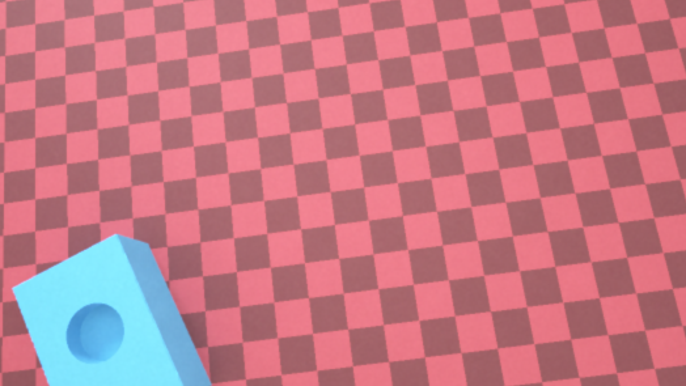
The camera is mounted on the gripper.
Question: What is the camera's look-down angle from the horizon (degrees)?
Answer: 77

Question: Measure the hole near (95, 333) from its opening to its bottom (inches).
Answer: 0.3

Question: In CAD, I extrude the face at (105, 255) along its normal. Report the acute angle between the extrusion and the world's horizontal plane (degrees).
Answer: 90

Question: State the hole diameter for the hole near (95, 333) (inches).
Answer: 0.8

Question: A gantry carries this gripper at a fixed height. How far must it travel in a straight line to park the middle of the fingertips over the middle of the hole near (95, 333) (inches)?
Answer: 3.3

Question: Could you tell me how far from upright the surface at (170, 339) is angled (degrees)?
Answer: 0

